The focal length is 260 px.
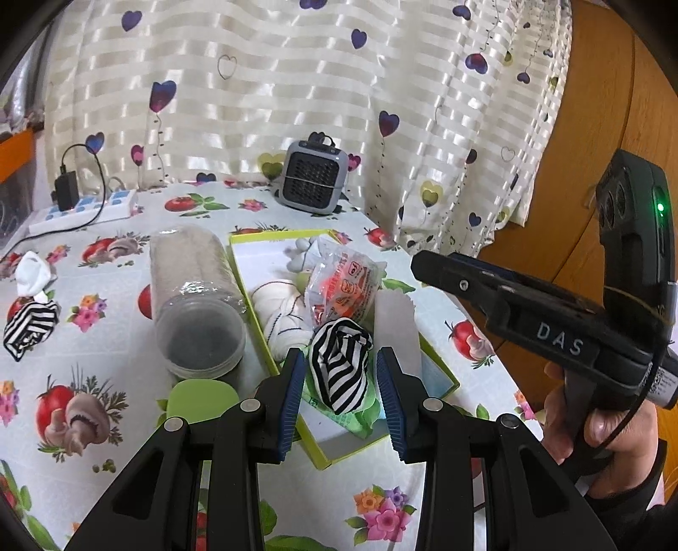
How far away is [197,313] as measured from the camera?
0.175 meters

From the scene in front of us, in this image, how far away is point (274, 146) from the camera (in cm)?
49.8

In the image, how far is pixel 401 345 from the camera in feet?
0.705

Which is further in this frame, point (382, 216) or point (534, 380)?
point (534, 380)

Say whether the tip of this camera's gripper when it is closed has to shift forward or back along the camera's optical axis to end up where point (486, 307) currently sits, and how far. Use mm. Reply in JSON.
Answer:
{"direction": "back", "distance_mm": 29}

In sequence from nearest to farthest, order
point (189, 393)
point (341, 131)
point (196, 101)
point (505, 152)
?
1. point (189, 393)
2. point (196, 101)
3. point (341, 131)
4. point (505, 152)

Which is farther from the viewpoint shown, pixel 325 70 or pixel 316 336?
pixel 325 70

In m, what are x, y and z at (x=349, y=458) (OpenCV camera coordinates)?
(0.009, 0.138, 0.179)

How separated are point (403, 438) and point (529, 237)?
0.980 meters

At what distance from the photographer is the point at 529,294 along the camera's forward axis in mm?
77

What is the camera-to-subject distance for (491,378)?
0.915ft

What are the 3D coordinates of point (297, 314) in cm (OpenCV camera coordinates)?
(-3.4, 2.2, 21.5)

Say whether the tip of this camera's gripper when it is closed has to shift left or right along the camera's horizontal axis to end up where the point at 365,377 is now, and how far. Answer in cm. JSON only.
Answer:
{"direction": "right", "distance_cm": 2.0}

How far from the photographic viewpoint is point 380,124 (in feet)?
1.724

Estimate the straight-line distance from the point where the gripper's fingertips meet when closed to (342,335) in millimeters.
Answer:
65

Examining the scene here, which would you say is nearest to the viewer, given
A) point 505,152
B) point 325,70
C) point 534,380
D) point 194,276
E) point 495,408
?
point 194,276

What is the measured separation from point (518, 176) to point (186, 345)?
3.147ft

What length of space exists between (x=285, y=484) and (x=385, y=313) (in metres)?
0.166

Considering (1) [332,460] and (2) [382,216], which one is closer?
(1) [332,460]

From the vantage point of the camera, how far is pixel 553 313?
0.069 m

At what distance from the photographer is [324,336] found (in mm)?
204

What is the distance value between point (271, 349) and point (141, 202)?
16.60 inches

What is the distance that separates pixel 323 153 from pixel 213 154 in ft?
0.791

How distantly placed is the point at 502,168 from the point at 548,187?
0.222 metres

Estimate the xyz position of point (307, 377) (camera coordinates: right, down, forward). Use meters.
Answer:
(-0.025, 0.074, 0.205)

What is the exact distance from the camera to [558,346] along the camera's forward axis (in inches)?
2.66

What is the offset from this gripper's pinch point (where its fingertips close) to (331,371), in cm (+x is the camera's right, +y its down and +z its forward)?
(-0.5, 2.8, 5.8)
